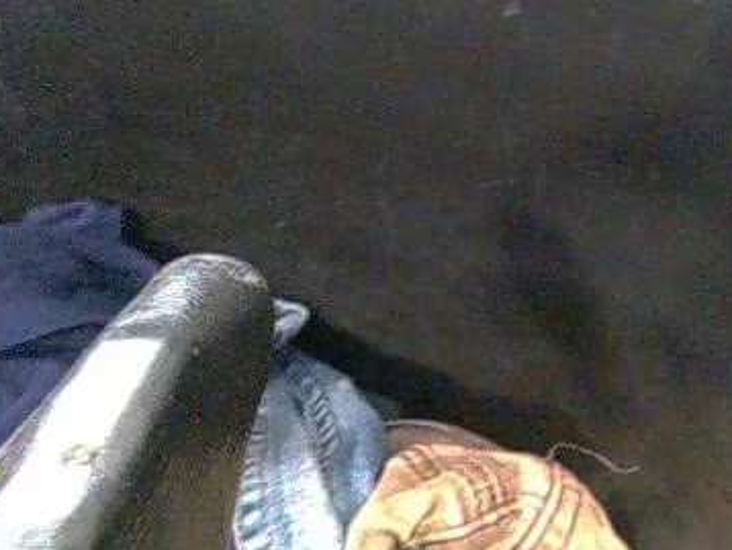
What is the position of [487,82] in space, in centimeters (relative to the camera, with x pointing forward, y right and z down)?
(20.3, 3.0, -4.8)

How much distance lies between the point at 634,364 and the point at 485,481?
0.057m

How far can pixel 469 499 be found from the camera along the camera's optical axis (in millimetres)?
241

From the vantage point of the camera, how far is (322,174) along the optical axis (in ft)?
0.860

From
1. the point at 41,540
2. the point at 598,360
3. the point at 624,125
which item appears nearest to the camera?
the point at 41,540

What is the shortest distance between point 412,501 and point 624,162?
0.114m

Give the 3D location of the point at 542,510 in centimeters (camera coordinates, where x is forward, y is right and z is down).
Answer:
(24.2, 5.2, 6.9)

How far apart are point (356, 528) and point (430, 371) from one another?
0.072 meters

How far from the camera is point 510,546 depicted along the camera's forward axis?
0.768ft

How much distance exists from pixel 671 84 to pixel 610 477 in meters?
0.138

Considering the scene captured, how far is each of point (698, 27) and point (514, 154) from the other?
2.87 inches

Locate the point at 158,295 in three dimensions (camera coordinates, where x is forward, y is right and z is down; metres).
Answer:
(0.086, -0.020, 0.002)

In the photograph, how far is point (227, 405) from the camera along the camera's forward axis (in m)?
0.086

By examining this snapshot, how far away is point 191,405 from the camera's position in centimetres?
7.4

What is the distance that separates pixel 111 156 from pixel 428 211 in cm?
10.6

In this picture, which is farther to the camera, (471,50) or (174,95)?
(174,95)

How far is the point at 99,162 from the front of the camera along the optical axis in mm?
281

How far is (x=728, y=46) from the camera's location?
0.142m

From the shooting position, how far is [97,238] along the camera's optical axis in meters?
0.285

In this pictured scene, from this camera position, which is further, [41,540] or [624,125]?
[624,125]

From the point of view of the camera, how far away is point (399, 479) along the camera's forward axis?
0.816ft

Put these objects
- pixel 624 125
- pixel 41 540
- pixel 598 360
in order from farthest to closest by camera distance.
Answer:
pixel 598 360
pixel 624 125
pixel 41 540

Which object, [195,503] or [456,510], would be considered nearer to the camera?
[195,503]
